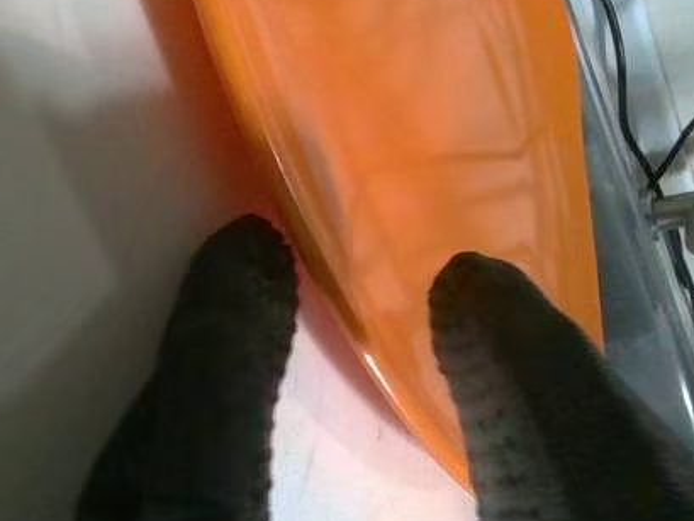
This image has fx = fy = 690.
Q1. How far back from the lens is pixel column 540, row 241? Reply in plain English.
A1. Looks like 23.6 centimeters.

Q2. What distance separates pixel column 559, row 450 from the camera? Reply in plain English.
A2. The depth is 6.6 centimeters.

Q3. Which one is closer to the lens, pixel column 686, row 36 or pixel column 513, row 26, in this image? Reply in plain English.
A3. Should be pixel column 513, row 26.

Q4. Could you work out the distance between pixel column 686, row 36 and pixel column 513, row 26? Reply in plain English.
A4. Estimated: 29.7 centimeters.

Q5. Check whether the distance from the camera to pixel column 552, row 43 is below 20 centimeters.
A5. No.

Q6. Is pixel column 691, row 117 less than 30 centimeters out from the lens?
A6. No.

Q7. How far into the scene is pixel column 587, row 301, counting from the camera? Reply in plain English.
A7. Approximately 24.9 centimeters.

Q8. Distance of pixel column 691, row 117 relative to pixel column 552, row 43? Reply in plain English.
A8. Approximately 31.5 centimeters.

